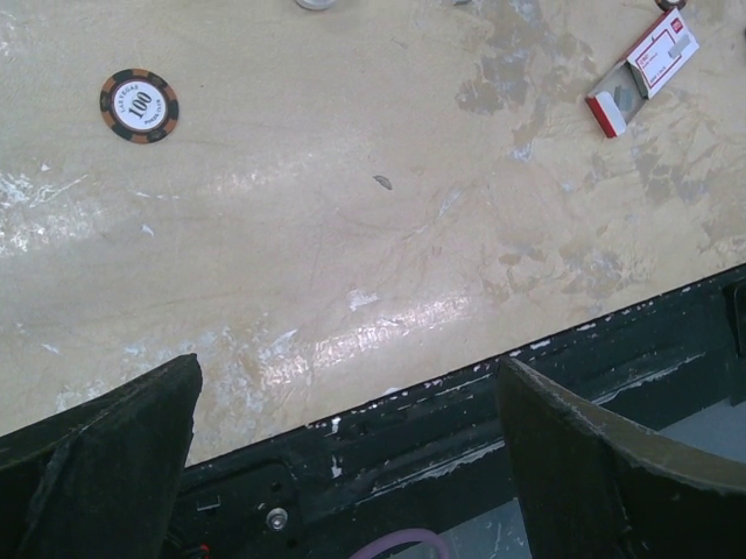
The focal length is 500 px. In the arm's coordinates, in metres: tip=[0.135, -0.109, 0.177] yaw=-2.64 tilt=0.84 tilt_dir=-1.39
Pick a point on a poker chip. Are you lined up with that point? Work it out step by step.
Poker chip: at (139, 101)
Going straight down, the gripper lands at: (265, 306)
Gap right in the picture ~ -0.070 m
Gap up in the picture ~ 0.116 m
Picture right, in the arm's axes = (cos(yaw), sin(yaw)) = (cos(-2.64), sin(-2.64)) = (-0.877, -0.481)
Picture up, in the arm's axes = (-sin(yaw), cos(yaw)) = (0.481, -0.877)
Move = gap right * picture right + gap up * picture up = -0.070 * (-0.877, -0.481) + 0.116 * (0.481, -0.877) = (0.117, -0.068) m
Goal = tip + move = (0.135, -0.109) + (0.117, -0.068) = (0.252, -0.177) m
Distance to move = sqrt(0.117**2 + (-0.068)**2) = 0.135 m
Lined up (within 0.02 m)? 0.135 >= 0.02, so no
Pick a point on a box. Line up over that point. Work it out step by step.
Box: at (663, 49)
Going straight down, the gripper lands at: (265, 306)
Gap right in the picture ~ 0.306 m
Gap up in the picture ~ 0.197 m
Picture right, in the arm's axes = (cos(yaw), sin(yaw)) = (cos(-2.64), sin(-2.64)) = (-0.877, -0.481)
Picture up, in the arm's axes = (-sin(yaw), cos(yaw)) = (0.481, -0.877)
Move = gap right * picture right + gap up * picture up = 0.306 * (-0.877, -0.481) + 0.197 * (0.481, -0.877) = (-0.174, -0.320) m
Goal = tip + move = (0.135, -0.109) + (-0.174, -0.320) = (-0.039, -0.429) m
Distance to move = sqrt((-0.174)**2 + (-0.320)**2) = 0.364 m
Lined up before moving (within 0.02 m)? 0.364 >= 0.02, so no
